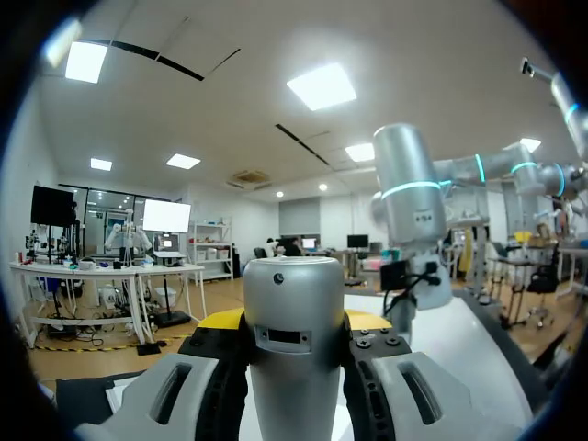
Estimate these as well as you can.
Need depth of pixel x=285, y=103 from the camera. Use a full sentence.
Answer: From the viewpoint of this photo, pixel x=285, y=103 is 2.05m away.
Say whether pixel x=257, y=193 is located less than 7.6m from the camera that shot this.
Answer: Yes.
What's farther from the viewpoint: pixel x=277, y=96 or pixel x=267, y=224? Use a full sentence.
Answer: Of pixel x=277, y=96 and pixel x=267, y=224, the more remote from the camera is pixel x=267, y=224.
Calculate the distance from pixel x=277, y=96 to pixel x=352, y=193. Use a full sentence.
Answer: In the real scene, pixel x=277, y=96 and pixel x=352, y=193 are separated by 4.15m, point to point.
